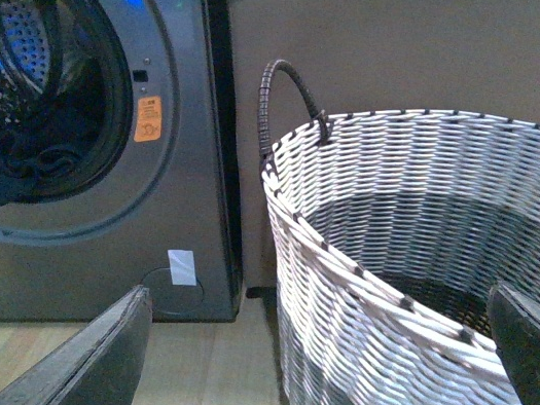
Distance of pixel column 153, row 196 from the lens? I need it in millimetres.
538
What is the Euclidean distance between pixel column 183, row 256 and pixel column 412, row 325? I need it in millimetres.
415
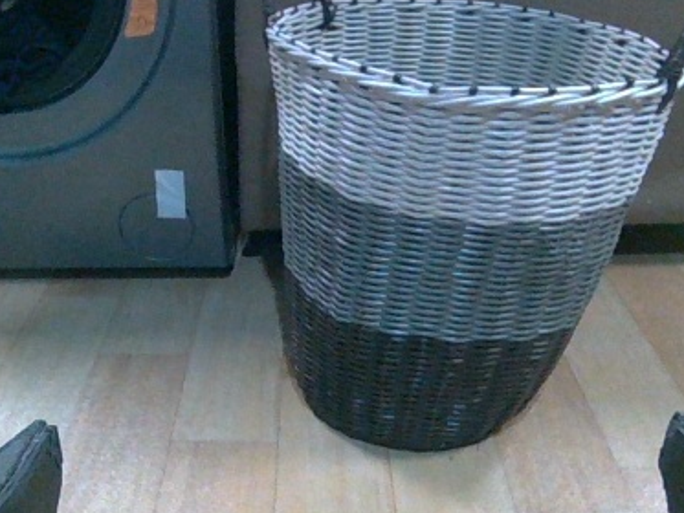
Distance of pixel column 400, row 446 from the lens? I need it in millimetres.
817
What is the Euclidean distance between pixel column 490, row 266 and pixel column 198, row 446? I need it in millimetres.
392
